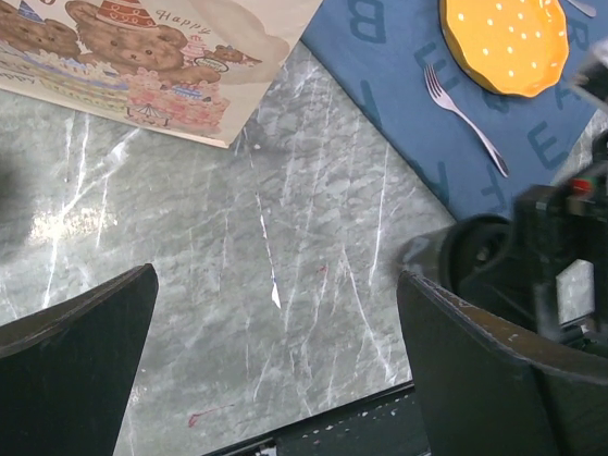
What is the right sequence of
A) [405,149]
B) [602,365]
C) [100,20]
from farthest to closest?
[405,149], [100,20], [602,365]

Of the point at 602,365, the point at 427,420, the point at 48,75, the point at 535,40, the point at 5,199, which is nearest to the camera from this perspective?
the point at 602,365

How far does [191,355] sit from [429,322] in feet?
0.937

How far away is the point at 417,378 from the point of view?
0.127 metres

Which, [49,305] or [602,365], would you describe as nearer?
[602,365]

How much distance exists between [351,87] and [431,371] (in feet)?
1.220

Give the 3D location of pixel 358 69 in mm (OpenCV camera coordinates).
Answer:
(57, -166, 445)

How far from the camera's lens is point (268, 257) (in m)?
0.393

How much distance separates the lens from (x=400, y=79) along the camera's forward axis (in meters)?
0.464

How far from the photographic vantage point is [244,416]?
36.8 cm

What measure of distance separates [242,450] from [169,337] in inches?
4.58

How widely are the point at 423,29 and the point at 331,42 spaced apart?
0.413ft

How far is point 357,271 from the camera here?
1.398 ft

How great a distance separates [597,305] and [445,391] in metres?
0.183

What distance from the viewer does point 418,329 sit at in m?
0.127

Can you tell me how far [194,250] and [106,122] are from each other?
13.1 centimetres

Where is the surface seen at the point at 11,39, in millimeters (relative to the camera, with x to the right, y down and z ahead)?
(-172, -110, 243)

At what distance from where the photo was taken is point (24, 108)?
13.01 inches

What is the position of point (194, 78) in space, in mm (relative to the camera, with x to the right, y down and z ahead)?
(-68, -92, 260)

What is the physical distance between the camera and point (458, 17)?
19.78 inches

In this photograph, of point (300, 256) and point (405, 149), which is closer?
point (300, 256)

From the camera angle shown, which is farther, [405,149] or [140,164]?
[405,149]

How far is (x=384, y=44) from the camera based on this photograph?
46.3 cm
